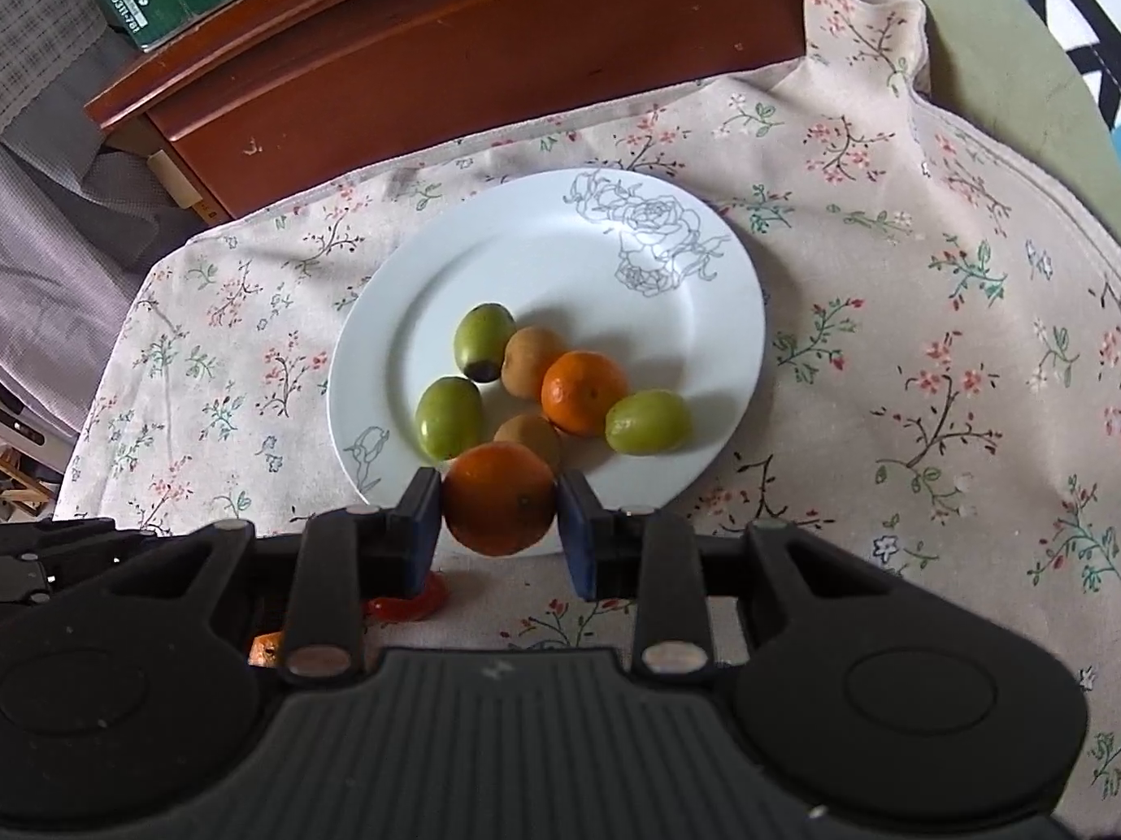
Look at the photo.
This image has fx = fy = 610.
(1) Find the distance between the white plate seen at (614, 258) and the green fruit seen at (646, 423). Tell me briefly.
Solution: My estimate is 107 mm.
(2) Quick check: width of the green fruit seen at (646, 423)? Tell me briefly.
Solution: Something like 30 mm.
